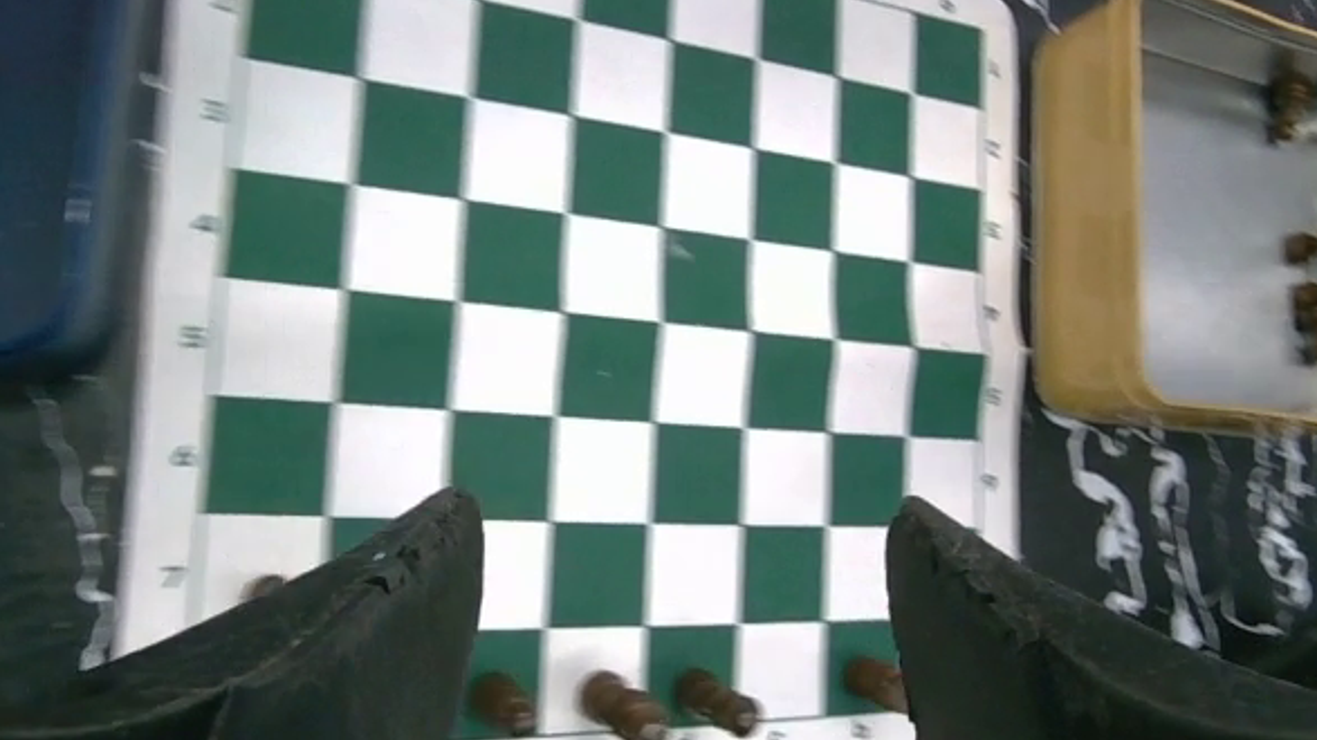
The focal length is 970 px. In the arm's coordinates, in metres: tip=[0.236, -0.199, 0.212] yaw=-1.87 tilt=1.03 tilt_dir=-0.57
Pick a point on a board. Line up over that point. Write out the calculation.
Board: pixel (584, 265)
Where the gripper would land: (451, 502)
Gap right in the picture ≈ 0.045 m
Gap up in the picture ≈ 0.085 m
Picture right, in the arm's axes = (cos(yaw), sin(yaw)) = (cos(-1.87), sin(-1.87)) = (-0.295, -0.956)
Picture up, in the arm's axes = (-sin(yaw), cos(yaw)) = (0.956, -0.295)
Move = gap right * picture right + gap up * picture up = 0.045 * (-0.295, -0.956) + 0.085 * (0.956, -0.295) = (0.068, -0.068) m
New position = tip + move = (0.236, -0.199) + (0.068, -0.068) = (0.304, -0.267) m
Distance to move = sqrt(0.068^2 + (-0.068)^2) = 0.096 m
Lined up to begin with (within 0.02 m)? 0.096 >= 0.02, so no
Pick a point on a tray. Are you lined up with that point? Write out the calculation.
Tray: pixel (1172, 193)
Where the gripper would land: (451, 502)
Gap right in the picture ≈ 0.335 m
Gap up in the picture ≈ 0.147 m
Picture right, in the arm's axes = (cos(yaw), sin(yaw)) = (cos(-1.87), sin(-1.87)) = (-0.295, -0.956)
Picture up, in the arm's axes = (-sin(yaw), cos(yaw)) = (0.956, -0.295)
Move = gap right * picture right + gap up * picture up = 0.335 * (-0.295, -0.956) + 0.147 * (0.956, -0.295) = (0.042, -0.364) m
New position = tip + move = (0.236, -0.199) + (0.042, -0.364) = (0.278, -0.563) m
Distance to move = sqrt(0.042^2 + (-0.364)^2) = 0.366 m
Lined up (within 0.02 m)? 0.366 >= 0.02, so no
